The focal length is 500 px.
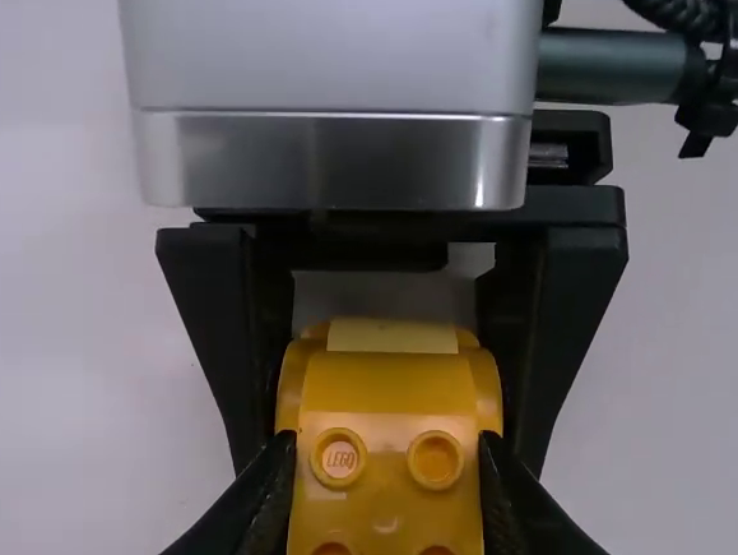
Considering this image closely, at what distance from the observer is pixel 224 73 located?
6.6 centimetres

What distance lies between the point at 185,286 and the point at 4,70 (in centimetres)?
22.1

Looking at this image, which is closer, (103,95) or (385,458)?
(385,458)

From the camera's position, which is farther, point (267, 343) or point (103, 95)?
point (103, 95)

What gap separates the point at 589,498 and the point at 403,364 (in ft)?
0.27

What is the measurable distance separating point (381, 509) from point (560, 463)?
82 mm

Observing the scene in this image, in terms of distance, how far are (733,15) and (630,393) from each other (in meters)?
0.11

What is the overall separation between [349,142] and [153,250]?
145mm

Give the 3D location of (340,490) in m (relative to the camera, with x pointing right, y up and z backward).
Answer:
(-0.005, -0.037, -0.086)

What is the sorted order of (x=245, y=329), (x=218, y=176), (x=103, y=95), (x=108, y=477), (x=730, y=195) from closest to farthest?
1. (x=218, y=176)
2. (x=245, y=329)
3. (x=108, y=477)
4. (x=730, y=195)
5. (x=103, y=95)

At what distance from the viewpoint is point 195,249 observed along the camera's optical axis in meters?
0.10

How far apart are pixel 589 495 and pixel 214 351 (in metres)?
0.11

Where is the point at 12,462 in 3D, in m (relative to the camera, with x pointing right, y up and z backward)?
(-0.108, -0.056, -0.151)

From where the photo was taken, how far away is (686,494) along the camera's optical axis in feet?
0.46

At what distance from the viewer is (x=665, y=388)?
0.507 feet

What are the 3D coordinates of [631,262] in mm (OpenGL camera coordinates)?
(96, 6, -178)

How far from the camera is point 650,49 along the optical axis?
0.08 m

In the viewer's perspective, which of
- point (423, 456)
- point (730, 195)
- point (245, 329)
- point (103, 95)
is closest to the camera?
point (423, 456)

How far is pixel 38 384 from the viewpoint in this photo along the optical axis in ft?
0.53

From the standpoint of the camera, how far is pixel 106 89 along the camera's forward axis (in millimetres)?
235

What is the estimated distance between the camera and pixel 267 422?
118 mm

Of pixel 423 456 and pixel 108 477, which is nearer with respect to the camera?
pixel 423 456

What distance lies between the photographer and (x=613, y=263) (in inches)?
4.07
